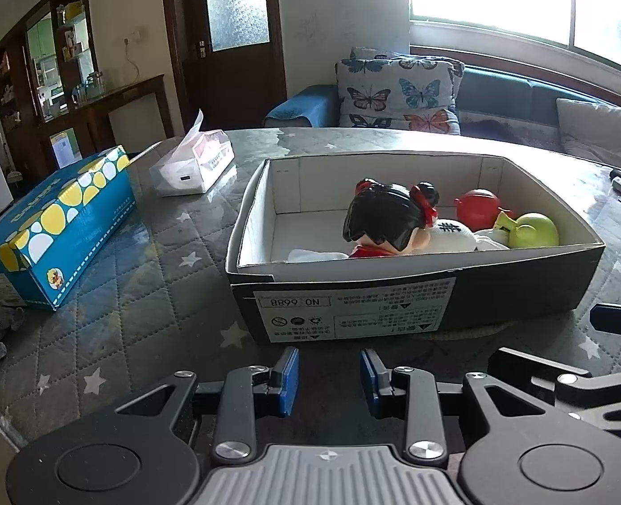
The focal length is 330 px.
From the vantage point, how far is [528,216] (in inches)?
9.71

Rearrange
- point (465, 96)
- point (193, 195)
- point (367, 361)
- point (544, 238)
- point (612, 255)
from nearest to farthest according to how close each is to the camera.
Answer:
point (367, 361) < point (544, 238) < point (612, 255) < point (193, 195) < point (465, 96)

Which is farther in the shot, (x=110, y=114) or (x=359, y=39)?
(x=110, y=114)

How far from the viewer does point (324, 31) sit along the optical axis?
1.70 metres

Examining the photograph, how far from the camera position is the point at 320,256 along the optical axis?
0.28m

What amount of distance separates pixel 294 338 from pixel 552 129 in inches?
81.49

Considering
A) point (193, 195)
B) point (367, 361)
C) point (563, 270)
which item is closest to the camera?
point (367, 361)

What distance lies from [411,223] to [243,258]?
113 mm

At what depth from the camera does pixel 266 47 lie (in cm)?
200.7

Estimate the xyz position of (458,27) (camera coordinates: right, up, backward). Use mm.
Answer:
(1071, 1726, -1884)

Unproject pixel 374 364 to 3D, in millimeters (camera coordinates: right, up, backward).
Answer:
(24, -43, -121)

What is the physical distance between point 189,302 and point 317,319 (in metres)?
0.14

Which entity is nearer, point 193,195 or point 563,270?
point 563,270

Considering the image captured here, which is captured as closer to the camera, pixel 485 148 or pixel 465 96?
pixel 485 148

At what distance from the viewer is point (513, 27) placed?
1836 millimetres

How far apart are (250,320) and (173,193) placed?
0.33 meters

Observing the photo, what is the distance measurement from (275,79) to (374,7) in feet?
2.64

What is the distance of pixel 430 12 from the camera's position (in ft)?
6.56

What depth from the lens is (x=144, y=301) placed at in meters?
0.29

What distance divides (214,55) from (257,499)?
8.840 ft

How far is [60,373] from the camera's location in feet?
0.72

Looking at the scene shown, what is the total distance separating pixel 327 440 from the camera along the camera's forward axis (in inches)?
6.91

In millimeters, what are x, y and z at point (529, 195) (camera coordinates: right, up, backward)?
(231, 65, -293)
